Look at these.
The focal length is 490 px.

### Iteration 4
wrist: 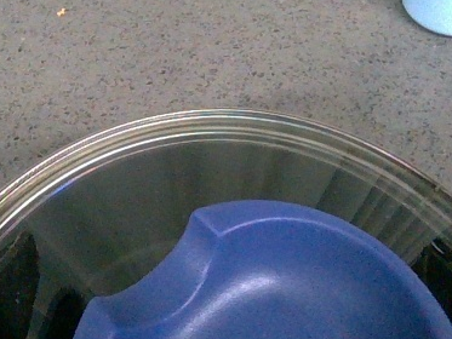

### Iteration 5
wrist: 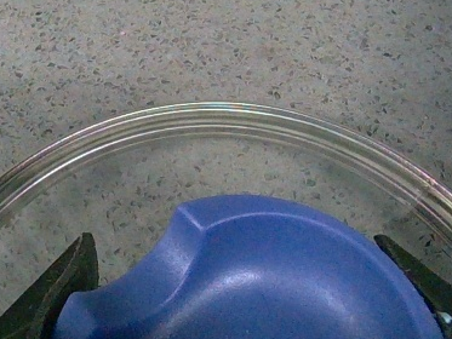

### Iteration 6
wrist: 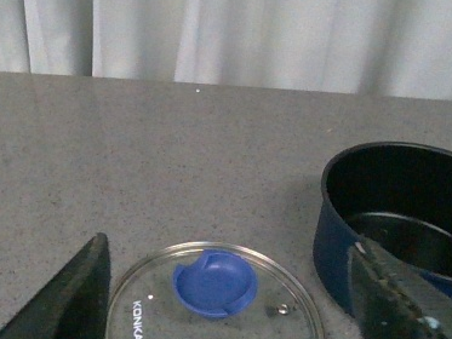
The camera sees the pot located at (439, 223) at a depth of 47.5 cm.
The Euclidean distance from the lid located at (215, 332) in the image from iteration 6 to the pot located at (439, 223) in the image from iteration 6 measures 24.6 cm.
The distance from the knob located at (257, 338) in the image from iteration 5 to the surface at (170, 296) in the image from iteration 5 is 1.5 cm.
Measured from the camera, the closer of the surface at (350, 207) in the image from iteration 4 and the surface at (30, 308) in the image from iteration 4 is the surface at (30, 308) in the image from iteration 4.
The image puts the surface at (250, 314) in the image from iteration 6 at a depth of 38.3 cm.
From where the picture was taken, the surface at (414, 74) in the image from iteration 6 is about 71.9 cm away.
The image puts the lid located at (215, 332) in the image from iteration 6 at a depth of 36.6 cm.
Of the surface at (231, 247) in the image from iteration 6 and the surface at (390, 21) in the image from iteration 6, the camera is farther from the surface at (390, 21) in the image from iteration 6.
